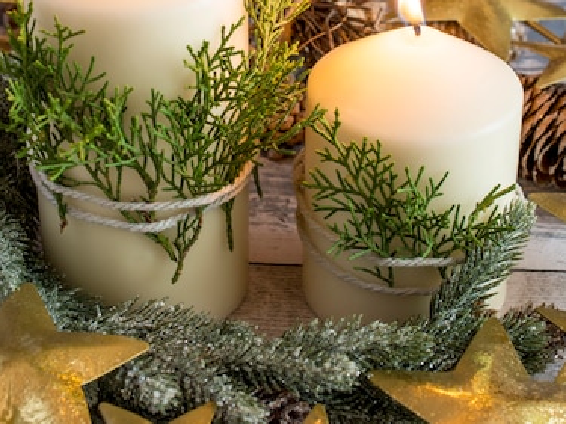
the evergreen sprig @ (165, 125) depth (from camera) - 59.7 cm
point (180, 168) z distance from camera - 59.6 cm
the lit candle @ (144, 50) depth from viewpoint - 58.5 cm
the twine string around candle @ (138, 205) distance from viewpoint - 60.1 cm
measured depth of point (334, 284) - 63.7 cm
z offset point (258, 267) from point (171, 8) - 10.3 cm
